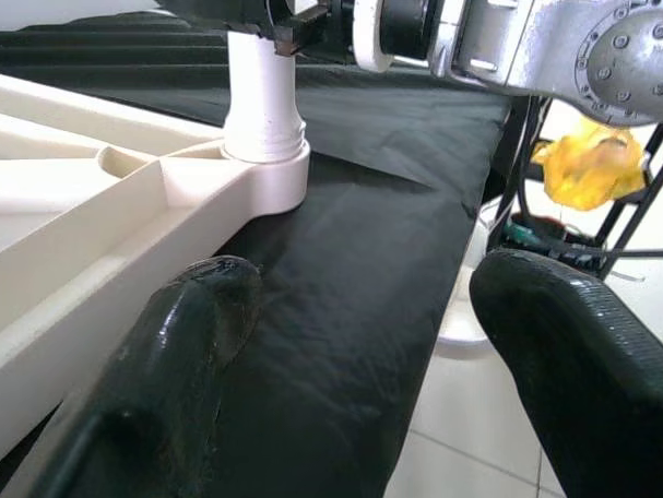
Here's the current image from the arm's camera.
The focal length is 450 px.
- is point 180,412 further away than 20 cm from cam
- no
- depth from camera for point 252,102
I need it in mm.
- It's roughly 251 mm from the lens.
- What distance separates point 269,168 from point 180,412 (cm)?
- That's roughly 22.2 cm.
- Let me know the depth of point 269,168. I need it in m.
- Depth: 0.270 m.
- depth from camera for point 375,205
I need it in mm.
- Point 375,205 sits about 314 mm away.
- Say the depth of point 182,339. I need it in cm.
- Around 6.6 cm.
